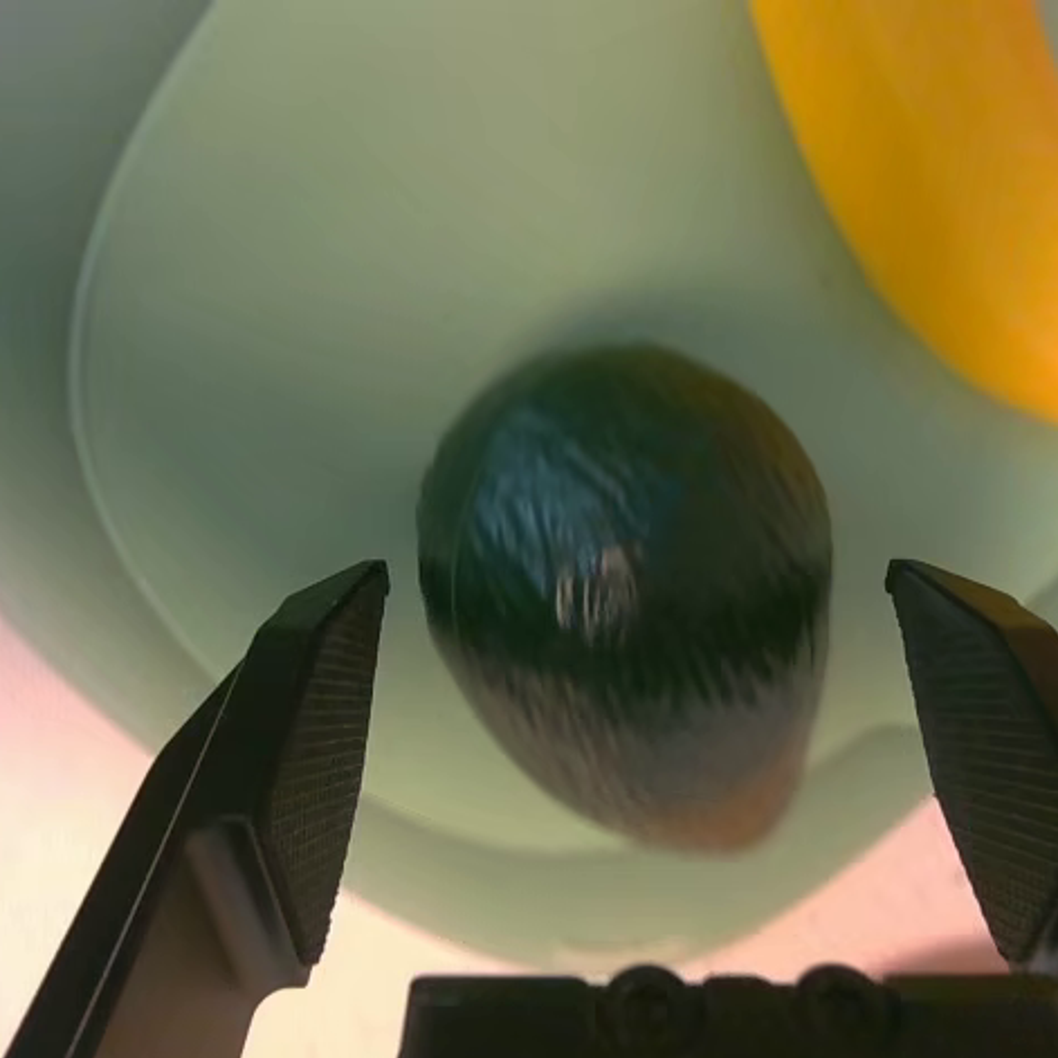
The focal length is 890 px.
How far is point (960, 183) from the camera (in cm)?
13.2
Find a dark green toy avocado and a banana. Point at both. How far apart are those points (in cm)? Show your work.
Dark green toy avocado: pixel (625, 529), depth ≈ 10.3 cm
Banana: pixel (978, 207), depth ≈ 13.3 cm
Gap across the image ≈ 7.4 cm
Depth gap = 13.3 − 10.3 = 3.0 cm
Straight-line distance = √(gap across the image² + depth gap²) = √(7.4² + 3.0²) = 8.0 cm
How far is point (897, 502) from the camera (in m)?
0.17
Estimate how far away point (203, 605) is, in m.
0.15
